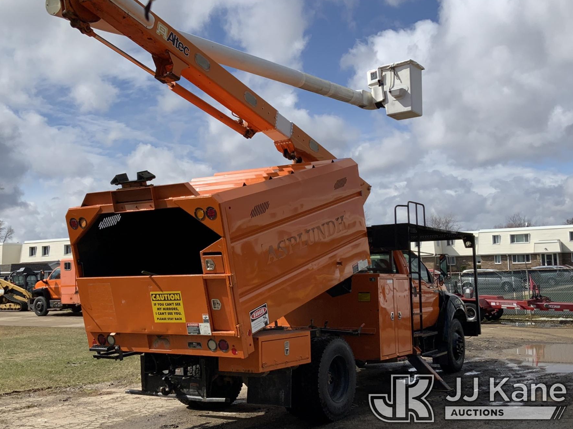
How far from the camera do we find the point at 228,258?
585cm

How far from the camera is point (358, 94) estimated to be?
9052 mm

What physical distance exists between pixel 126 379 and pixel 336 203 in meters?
5.52

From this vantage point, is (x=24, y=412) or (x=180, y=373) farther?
(x=24, y=412)

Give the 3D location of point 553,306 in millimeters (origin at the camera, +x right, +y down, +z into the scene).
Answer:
(8788, 3030, 19598)

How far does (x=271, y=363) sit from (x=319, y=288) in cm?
133

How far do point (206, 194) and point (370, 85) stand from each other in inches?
158

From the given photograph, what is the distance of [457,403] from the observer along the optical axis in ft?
27.0

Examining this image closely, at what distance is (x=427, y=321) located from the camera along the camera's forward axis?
10199mm

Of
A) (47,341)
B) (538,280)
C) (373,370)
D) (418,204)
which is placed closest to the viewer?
(418,204)

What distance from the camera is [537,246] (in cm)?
6120

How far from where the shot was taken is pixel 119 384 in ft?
33.5

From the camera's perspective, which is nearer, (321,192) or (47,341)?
(321,192)

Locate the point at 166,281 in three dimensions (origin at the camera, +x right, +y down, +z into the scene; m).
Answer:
(-1.24, 0.69, 6.14)

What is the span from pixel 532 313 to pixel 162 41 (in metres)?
18.2

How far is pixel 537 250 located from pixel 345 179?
193 ft

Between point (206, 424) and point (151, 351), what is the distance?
1432mm

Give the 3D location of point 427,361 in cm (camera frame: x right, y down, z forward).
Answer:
(298, 309, 1257)

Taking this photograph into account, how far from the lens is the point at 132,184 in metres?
6.50

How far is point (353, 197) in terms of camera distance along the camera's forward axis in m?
8.25

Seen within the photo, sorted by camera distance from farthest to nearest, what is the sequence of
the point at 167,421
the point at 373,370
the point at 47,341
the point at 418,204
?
the point at 47,341 > the point at 373,370 > the point at 418,204 > the point at 167,421

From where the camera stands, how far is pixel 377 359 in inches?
321

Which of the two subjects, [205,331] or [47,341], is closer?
[205,331]
